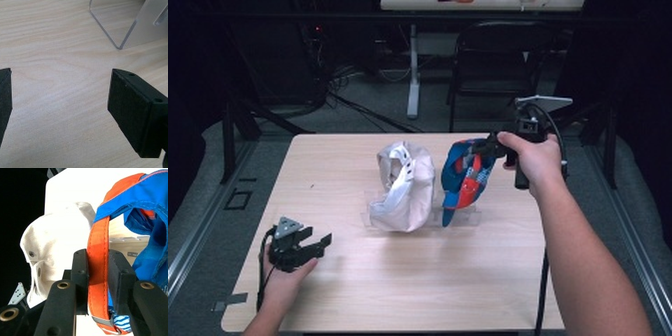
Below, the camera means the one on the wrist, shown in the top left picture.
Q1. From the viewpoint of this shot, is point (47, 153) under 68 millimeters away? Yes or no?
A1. no

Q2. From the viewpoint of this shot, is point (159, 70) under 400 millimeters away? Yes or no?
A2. yes

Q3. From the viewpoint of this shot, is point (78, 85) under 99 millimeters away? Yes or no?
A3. no

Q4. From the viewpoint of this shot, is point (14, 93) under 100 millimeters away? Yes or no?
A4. no

